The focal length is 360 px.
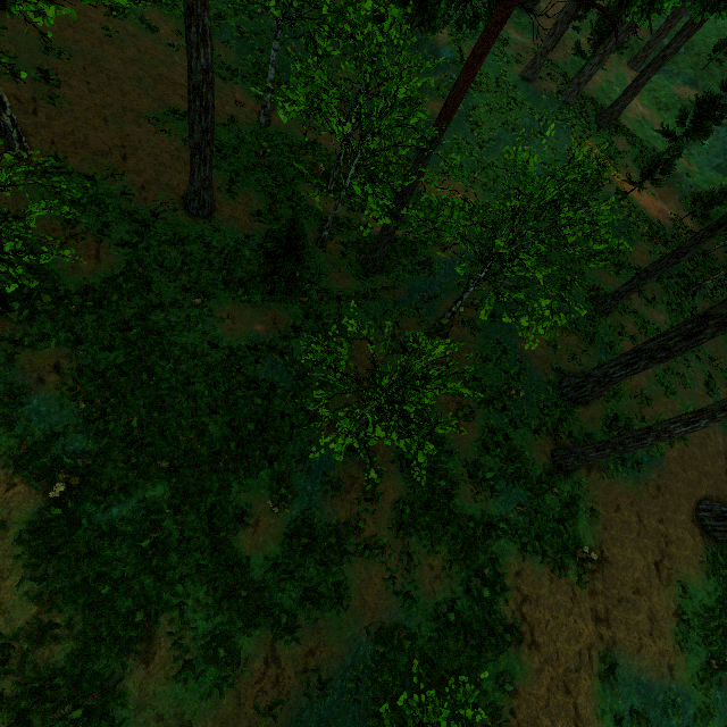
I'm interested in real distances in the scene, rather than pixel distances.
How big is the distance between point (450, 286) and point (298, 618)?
1426 cm

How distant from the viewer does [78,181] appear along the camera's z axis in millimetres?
12578

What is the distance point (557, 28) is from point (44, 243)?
99.7ft

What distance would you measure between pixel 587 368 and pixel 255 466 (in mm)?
14508

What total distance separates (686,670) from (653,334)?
1370 centimetres

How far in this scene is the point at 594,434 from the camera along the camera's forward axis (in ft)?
48.1

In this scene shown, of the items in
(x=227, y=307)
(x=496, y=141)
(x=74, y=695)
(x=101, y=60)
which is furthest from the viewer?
(x=496, y=141)

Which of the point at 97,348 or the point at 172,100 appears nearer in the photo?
the point at 97,348

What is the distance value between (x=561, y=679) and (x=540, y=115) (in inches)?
1176

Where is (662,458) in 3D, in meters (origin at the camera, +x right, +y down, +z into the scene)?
(12.32, 3.90, 14.96)

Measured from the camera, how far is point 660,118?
3148cm

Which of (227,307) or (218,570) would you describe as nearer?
(218,570)

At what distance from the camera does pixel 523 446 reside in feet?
45.1

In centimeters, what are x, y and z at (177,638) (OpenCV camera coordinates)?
(-426, 631, 833)

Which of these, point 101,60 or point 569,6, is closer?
point 101,60

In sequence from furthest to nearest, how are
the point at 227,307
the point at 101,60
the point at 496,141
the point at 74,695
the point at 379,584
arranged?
the point at 496,141, the point at 101,60, the point at 227,307, the point at 379,584, the point at 74,695

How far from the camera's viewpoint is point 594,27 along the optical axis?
2425 cm

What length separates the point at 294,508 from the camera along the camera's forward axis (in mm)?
10477

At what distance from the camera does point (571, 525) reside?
1282 centimetres

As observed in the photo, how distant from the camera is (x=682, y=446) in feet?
51.1

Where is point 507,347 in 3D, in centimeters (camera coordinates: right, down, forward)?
(635, -73, 1606)

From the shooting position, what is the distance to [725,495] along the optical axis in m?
15.2

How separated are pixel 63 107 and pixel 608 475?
24.9 meters
